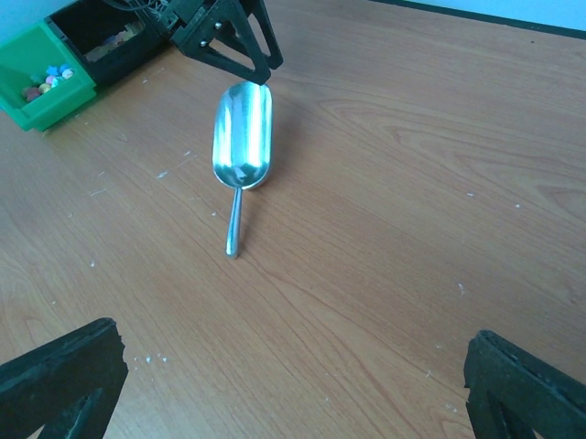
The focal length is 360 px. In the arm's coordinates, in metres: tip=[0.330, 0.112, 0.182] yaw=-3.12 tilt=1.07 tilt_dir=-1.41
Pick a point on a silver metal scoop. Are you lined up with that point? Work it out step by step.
Silver metal scoop: at (241, 155)
Spot straight below the gripper: (363, 417)
Offset right in the image ≈ -0.093 m
Offset up in the image ≈ 0.221 m
Image right, in the arm's axes = (cos(yaw), sin(yaw)) = (cos(-3.12), sin(-3.12)) = (-1.000, -0.022)
Image up, in the arm's axes = (-sin(yaw), cos(yaw)) = (0.022, -1.000)
Move = offset right × image right + offset up × image up = -0.093 × (-1.000, -0.022) + 0.221 × (0.022, -1.000) = (0.098, -0.219) m
New position = tip + move = (0.330, 0.112) + (0.098, -0.219) = (0.428, -0.107) m
Distance to move = √(0.098² + (-0.219)²) = 0.240 m
Lined up (within 0.02 m)? 0.240 ≥ 0.02, so no
